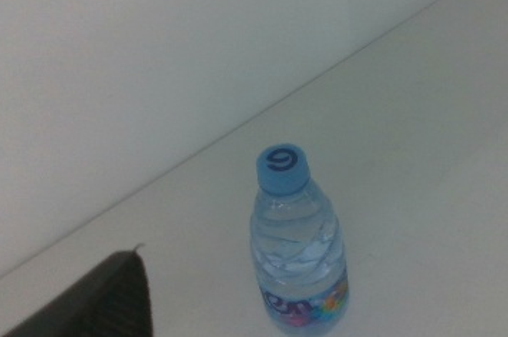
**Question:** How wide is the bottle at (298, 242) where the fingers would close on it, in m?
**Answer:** Around 0.059 meters across.

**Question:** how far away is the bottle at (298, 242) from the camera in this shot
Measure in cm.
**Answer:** The bottle at (298, 242) sits about 40.6 centimeters away.

